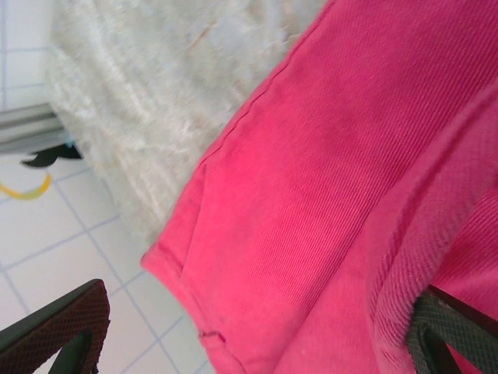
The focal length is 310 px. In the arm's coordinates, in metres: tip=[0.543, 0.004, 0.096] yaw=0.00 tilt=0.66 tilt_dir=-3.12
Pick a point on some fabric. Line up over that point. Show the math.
Fabric: pixel (327, 179)
Spot straight below the gripper: (351, 196)
Gap right in the image ≈ -0.014 m
Gap up in the image ≈ 0.005 m
Image right, in the arm's axes = (cos(yaw), sin(yaw)) = (cos(0.00), sin(0.00)) = (1.000, 0.000)
Image up, in the arm's axes = (-sin(yaw), cos(yaw)) = (0.000, 1.000)
Move = gap right * image right + gap up * image up = -0.014 * (1.000, 0.000) + 0.005 * (0.000, 1.000) = (-0.014, 0.005) m
New position = tip + move = (0.543, 0.004) + (-0.014, 0.005) = (0.529, 0.009) m
Length of the move = sqrt((-0.014)^2 + 0.005^2) = 0.015 m
Lined up before the move (within 0.02 m)? 0.015 < 0.02, so yes
